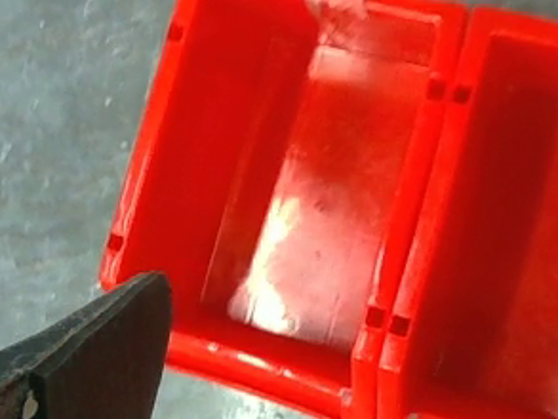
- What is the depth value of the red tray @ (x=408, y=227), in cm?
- Roughly 27.2 centimeters
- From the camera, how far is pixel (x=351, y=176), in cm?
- Roughly 36.0 centimeters
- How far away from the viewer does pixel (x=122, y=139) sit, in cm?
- Roughly 40.7 centimeters
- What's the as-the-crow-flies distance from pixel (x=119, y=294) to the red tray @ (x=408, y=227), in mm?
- Roughly 157 millimeters
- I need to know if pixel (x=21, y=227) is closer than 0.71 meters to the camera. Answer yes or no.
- Yes
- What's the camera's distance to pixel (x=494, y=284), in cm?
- Roughly 33.1 centimeters
